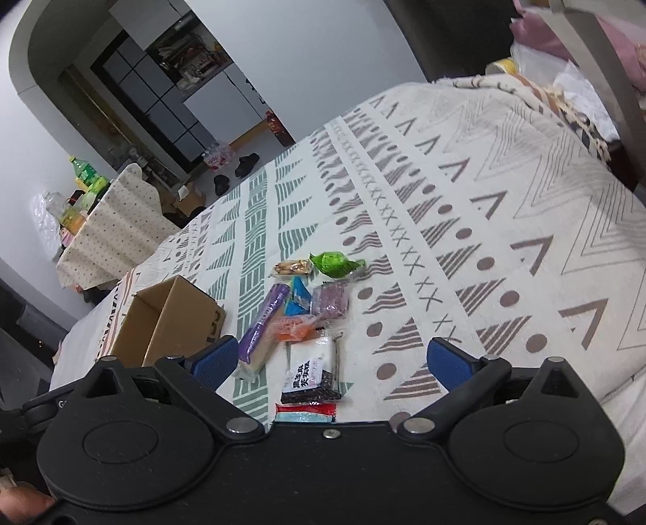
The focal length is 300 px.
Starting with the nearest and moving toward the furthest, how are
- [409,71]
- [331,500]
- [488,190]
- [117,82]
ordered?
[331,500], [488,190], [409,71], [117,82]

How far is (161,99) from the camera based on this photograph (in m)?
2.54

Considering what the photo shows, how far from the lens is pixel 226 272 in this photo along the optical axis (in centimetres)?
50.8

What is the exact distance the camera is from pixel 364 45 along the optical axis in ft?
4.05

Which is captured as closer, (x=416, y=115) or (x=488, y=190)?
(x=488, y=190)

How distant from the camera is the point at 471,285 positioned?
9.77 inches

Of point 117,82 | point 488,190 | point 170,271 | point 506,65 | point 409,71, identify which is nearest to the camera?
point 488,190

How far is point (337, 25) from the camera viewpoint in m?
1.15

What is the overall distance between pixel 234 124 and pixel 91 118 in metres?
1.83

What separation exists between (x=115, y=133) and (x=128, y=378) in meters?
3.73

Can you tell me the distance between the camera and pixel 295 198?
53.2 cm

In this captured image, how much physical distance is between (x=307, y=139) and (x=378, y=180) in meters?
0.32

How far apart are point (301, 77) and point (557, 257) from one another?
4.966ft

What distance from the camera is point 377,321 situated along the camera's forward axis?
28.3 centimetres

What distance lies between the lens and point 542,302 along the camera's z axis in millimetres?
196

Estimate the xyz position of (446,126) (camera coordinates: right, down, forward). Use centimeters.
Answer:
(17.6, -21.2, 39.9)

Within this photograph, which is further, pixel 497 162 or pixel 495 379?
pixel 497 162

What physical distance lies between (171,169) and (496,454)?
3.79 m

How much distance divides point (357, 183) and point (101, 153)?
3279 millimetres

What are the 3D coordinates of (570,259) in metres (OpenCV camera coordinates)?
(0.203, -0.006, 0.195)

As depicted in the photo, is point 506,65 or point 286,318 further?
point 506,65

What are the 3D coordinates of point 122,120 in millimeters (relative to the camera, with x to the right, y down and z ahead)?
(-2380, -1655, 2518)

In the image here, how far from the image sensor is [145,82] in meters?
2.35
